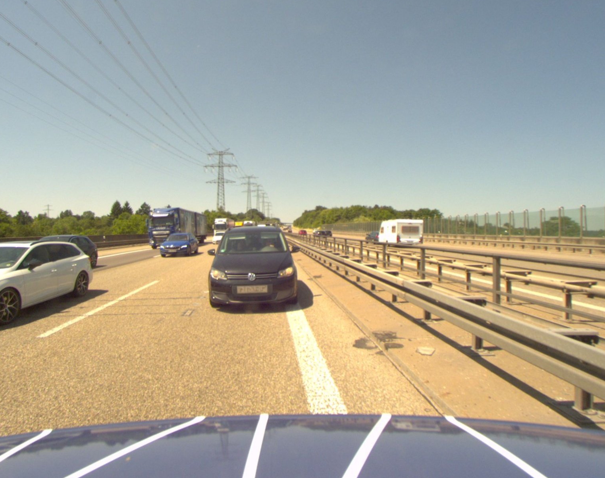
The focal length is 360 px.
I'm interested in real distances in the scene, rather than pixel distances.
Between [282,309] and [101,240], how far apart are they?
34409 mm

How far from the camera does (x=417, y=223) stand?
96.7ft

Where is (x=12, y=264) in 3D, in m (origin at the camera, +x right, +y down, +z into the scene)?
(-6.71, 0.59, 7.61)

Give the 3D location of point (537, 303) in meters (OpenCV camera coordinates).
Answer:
(4.94, 1.38, 8.42)

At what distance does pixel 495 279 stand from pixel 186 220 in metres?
33.4

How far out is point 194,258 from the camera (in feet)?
68.9

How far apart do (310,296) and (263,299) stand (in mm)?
2590

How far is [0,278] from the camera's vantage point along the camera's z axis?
583 cm

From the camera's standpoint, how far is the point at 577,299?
5.58 meters

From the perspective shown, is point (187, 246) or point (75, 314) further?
point (187, 246)

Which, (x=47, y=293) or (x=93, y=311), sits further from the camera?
(x=93, y=311)

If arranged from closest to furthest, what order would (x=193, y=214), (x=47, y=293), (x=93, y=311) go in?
(x=47, y=293) < (x=93, y=311) < (x=193, y=214)

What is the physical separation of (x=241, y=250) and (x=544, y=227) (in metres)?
33.1

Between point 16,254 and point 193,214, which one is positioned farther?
point 193,214

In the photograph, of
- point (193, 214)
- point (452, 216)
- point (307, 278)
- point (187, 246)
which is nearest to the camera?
point (307, 278)

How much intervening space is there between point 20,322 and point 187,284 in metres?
4.98

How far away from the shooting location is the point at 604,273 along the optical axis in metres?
15.8

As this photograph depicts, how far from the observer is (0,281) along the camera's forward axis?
5.77 m

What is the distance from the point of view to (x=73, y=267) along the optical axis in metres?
8.07

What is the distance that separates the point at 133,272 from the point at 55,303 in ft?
24.0

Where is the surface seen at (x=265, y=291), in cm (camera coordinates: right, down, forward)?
(-71, 93, 637)

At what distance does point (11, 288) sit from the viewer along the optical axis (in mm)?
5909

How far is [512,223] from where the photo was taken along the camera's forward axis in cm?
3751
